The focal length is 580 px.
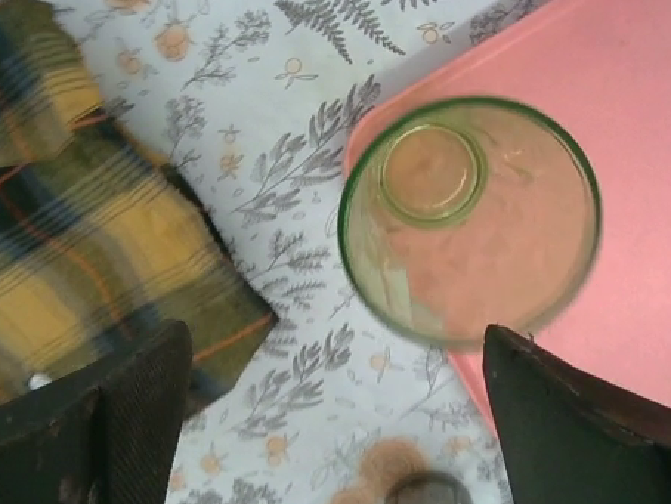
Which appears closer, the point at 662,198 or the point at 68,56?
the point at 68,56

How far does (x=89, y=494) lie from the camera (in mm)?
89

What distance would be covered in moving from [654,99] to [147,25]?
26.9 cm

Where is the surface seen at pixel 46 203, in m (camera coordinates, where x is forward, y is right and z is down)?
(0.282, -0.142, -0.024)

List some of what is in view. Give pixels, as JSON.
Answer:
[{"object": "green glass", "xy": [470, 219]}]

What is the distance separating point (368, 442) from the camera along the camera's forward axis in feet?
1.213

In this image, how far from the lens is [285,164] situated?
0.324 metres

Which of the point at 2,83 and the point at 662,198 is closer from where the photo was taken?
the point at 2,83

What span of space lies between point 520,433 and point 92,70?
0.295m

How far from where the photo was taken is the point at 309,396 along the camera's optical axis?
36.3 cm

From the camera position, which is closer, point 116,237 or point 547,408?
point 547,408

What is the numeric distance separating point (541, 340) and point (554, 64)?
0.155 metres

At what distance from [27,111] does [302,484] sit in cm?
27.6

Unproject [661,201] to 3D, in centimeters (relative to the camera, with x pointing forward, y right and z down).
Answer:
(31.6, 17.8, -2.7)

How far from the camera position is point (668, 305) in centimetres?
33.1

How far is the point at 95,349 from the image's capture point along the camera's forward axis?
0.321 m

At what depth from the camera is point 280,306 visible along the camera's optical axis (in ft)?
1.140

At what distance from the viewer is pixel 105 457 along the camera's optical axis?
0.311 feet
